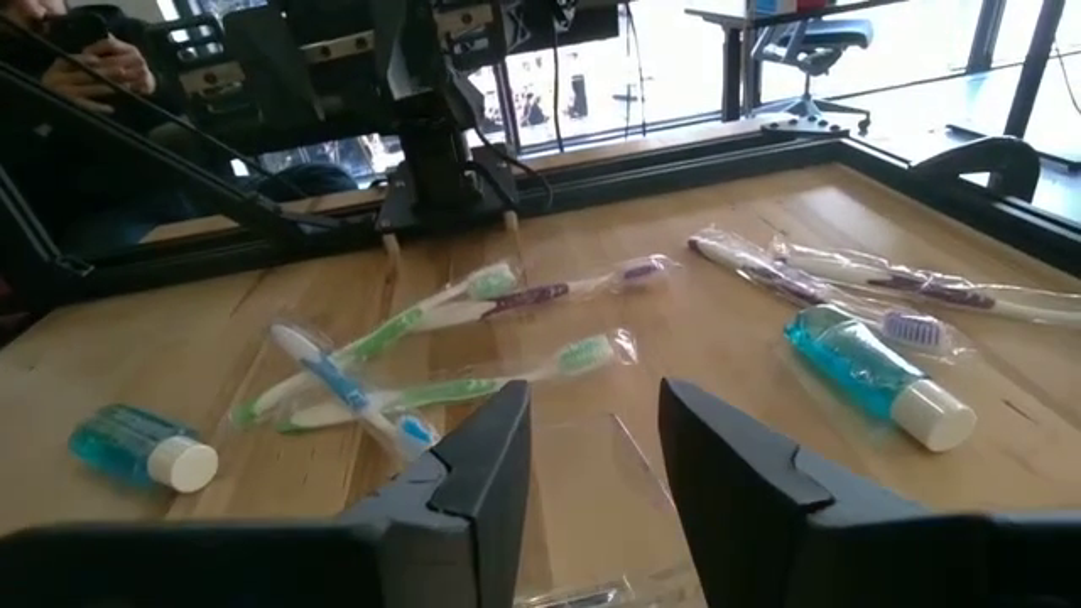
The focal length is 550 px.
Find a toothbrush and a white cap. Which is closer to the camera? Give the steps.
Toothbrush: pixel (635, 272), depth ≈ 37.9 cm
White cap: pixel (929, 412), depth ≈ 21.8 cm
Comparison: 21.8 < 37.9
Closer: white cap
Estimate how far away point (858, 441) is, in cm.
23.3
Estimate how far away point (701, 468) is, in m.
0.083
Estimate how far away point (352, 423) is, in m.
0.293
